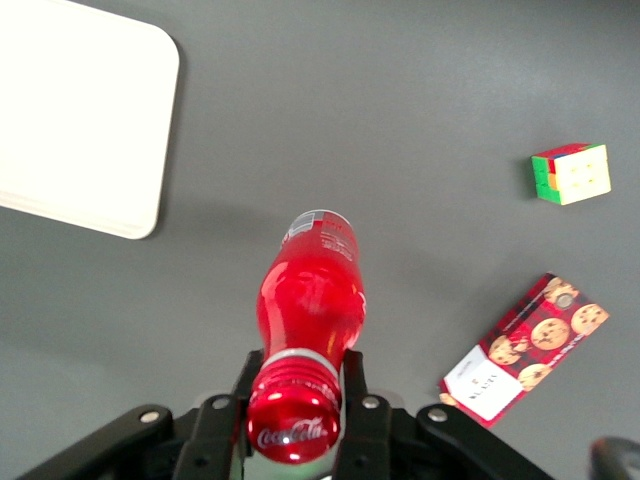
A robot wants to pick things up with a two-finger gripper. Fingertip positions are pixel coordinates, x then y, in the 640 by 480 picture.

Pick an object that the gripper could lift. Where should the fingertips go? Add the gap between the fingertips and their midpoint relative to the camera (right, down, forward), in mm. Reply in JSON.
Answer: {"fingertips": [[554, 140], [579, 202]], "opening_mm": 87, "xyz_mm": [299, -84, 472]}

